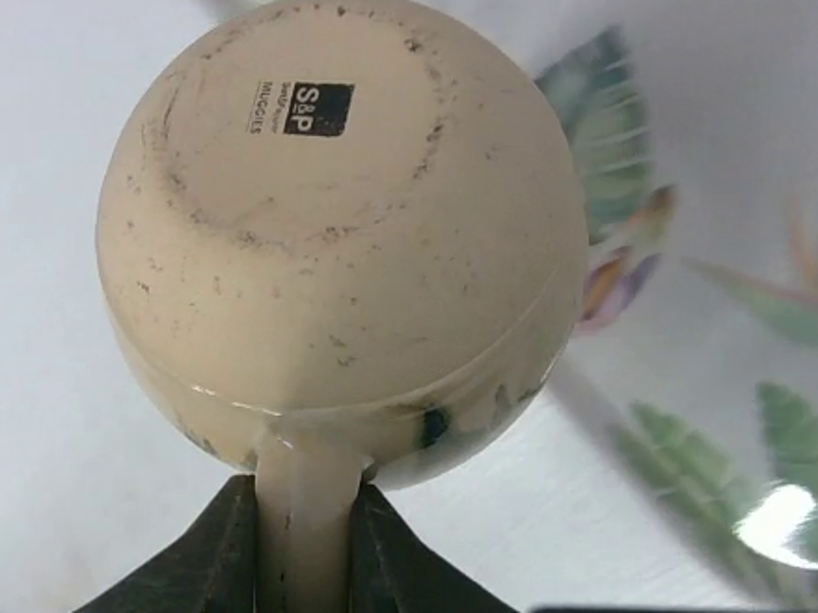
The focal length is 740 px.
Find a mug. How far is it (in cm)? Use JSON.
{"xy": [341, 233], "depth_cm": 11.3}
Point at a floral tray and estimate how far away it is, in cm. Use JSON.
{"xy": [735, 94], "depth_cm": 22.0}
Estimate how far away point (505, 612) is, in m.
0.08
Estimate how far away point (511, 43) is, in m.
0.25
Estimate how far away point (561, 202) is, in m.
0.12
